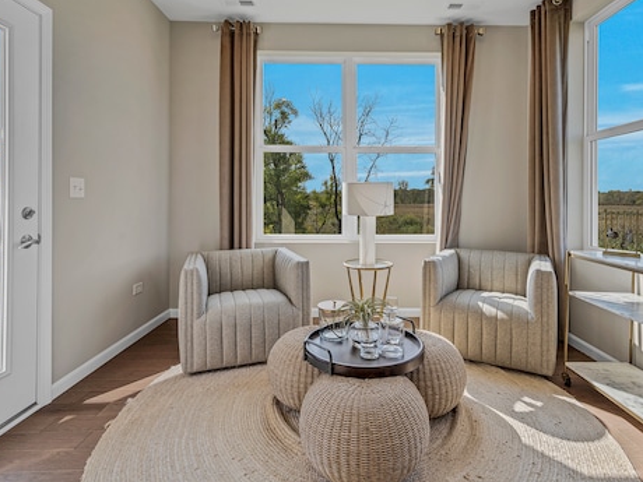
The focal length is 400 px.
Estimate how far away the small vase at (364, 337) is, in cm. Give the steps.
Opposite edges: (368, 320), (368, 360)
Actual span ≈ 19.3 cm
Span in the image = 360 - 320 = 40 px
Depth = focal length · actual span / span in the image = 400 · 19.3 / 40 = 193.0 cm
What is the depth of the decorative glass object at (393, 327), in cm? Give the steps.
Opposite edges: (392, 297), (392, 358)
Actual span ≈ 31.4 cm
Span in the image = 358 - 297 = 61 px
Depth = focal length · actual span / span in the image = 400 · 31.4 / 61 = 205.9 cm
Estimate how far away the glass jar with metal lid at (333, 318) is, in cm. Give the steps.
Opposite edges: (337, 299), (337, 340)
Actual span ≈ 21.8 cm
Span in the image = 340 - 299 = 41 px
Depth = focal length · actual span / span in the image = 400 · 21.8 / 41 = 212.7 cm
